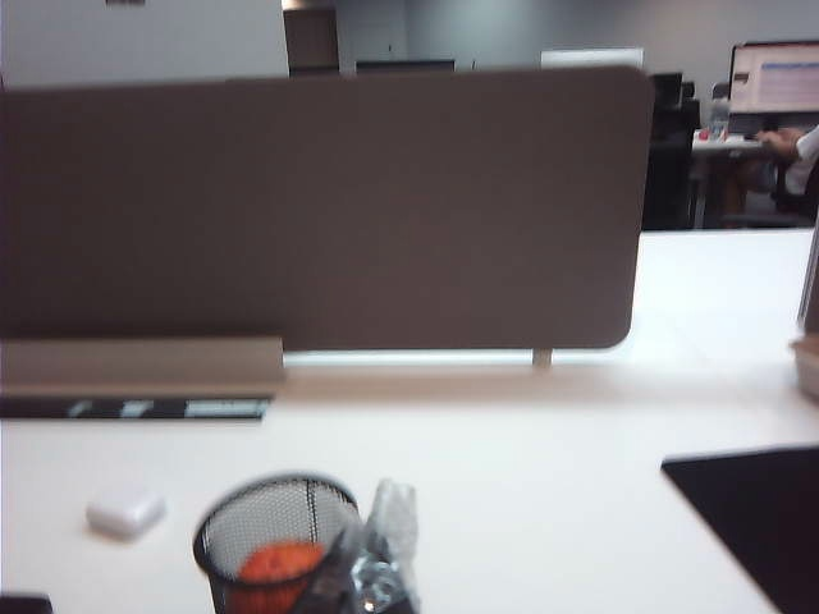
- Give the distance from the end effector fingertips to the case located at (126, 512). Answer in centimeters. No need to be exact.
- roughly 45cm
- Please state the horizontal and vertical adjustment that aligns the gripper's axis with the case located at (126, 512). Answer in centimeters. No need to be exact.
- left by 23cm, then down by 30cm
